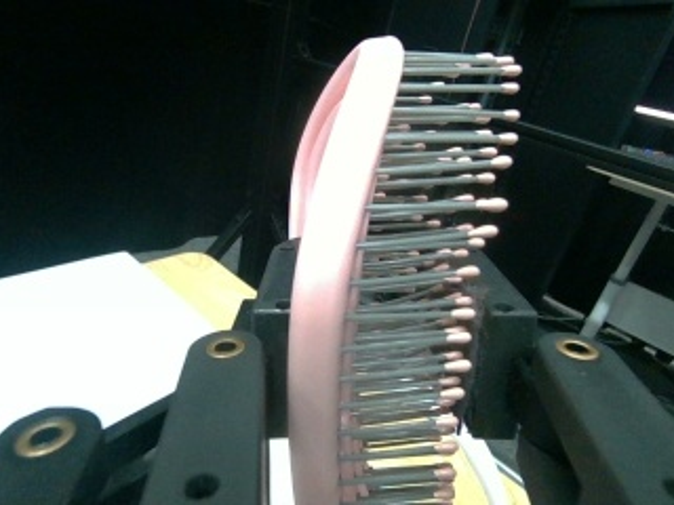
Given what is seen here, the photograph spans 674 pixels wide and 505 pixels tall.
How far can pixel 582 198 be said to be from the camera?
1.368 m

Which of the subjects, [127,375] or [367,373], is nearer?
[367,373]

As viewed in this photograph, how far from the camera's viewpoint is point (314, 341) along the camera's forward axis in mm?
68

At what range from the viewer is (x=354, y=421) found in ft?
0.261

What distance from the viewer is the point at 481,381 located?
80mm

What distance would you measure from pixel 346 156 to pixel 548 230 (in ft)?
5.158

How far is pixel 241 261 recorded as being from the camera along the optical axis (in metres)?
1.551

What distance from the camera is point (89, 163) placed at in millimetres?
1179

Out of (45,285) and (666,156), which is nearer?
(45,285)

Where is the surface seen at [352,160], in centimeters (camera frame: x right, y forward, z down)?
(0.2, 6.9, -1.4)

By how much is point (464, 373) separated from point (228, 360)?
0.138 feet

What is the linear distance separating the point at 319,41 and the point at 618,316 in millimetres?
1221

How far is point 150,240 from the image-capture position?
55.90 inches

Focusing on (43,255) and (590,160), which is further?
(43,255)

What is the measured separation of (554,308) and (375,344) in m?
1.925

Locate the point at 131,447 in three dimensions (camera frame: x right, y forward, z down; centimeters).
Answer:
(-2.9, 6.4, 2.7)

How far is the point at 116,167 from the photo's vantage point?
4.052 ft

